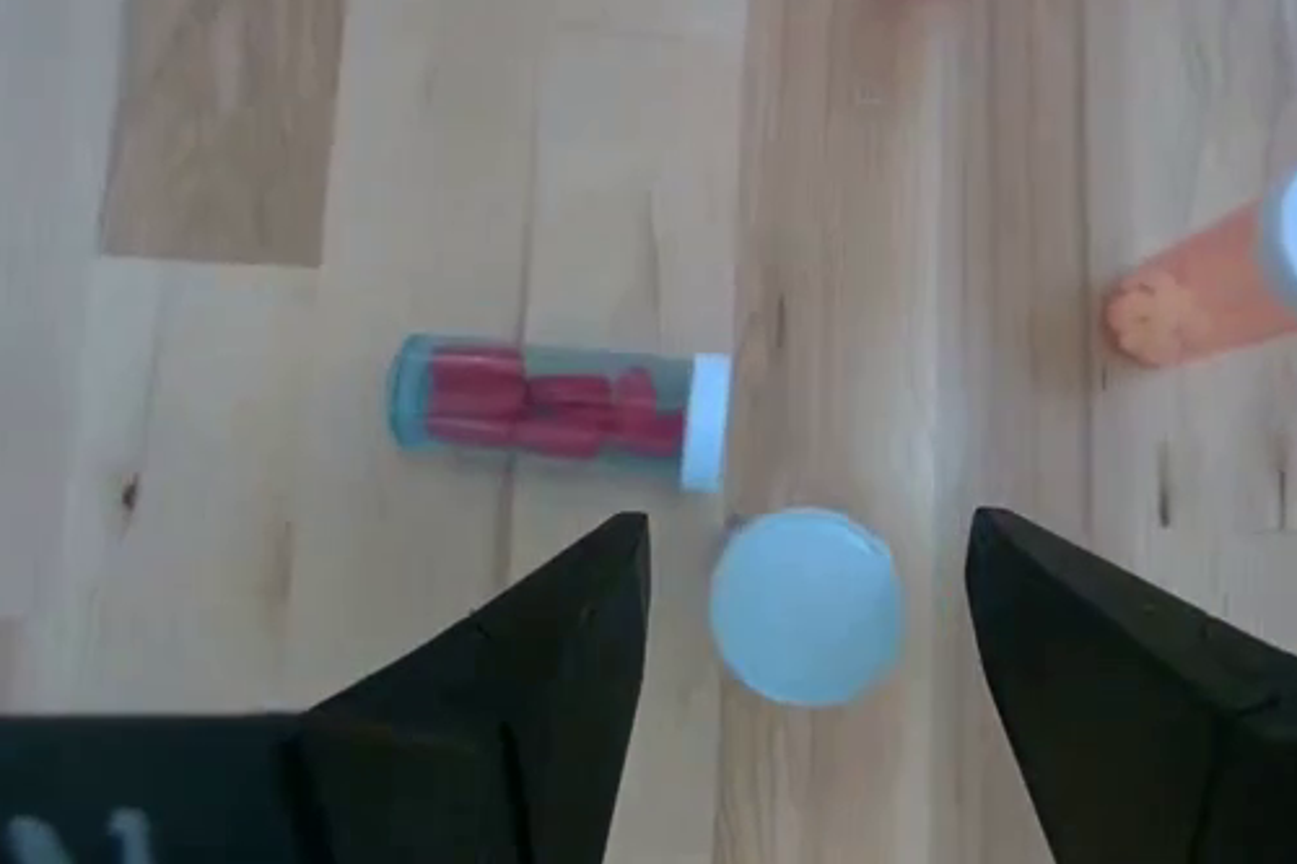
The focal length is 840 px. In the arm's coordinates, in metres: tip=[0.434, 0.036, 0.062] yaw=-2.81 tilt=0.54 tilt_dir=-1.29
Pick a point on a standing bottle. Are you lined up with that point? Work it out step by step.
Standing bottle: at (802, 605)
Where the gripper would land: (811, 547)
Error right in the picture ≈ -0.001 m
Error up in the picture ≈ -0.008 m
Picture right, in the arm's axes = (cos(yaw), sin(yaw)) = (cos(-2.81), sin(-2.81)) = (-0.946, -0.326)
Picture up, in the arm's axes = (-sin(yaw), cos(yaw)) = (0.326, -0.946)
Move = error right · picture right + error up · picture up = -0.001 · (-0.946, -0.326) + (-0.008) · (0.326, -0.946) = (-0.002, 0.008) m
Goal = tip + move = (0.434, 0.036) + (-0.002, 0.008) = (0.432, 0.044) m
Length of the move = √((-0.002)² + 0.008²) = 0.008 m
Lined up (within 0.02 m)? 0.008 < 0.02, so yes
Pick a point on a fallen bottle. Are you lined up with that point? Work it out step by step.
Fallen bottle: at (561, 406)
Where the gripper would land: (811, 547)
Error right in the picture ≈ -0.042 m
Error up in the picture ≈ 0.027 m
Picture right, in the arm's axes = (cos(yaw), sin(yaw)) = (cos(-2.81), sin(-2.81)) = (-0.946, -0.326)
Picture up, in the arm's axes = (-sin(yaw), cos(yaw)) = (0.326, -0.946)
Move = error right · picture right + error up · picture up = -0.042 · (-0.946, -0.326) + 0.027 · (0.326, -0.946) = (0.049, -0.012) m
Goal = tip + move = (0.434, 0.036) + (0.049, -0.012) = (0.483, 0.024) m
Length of the move = √(0.049² + (-0.012)²) = 0.050 m
Lined up (within 0.02 m)? 0.050 ≥ 0.02, so no
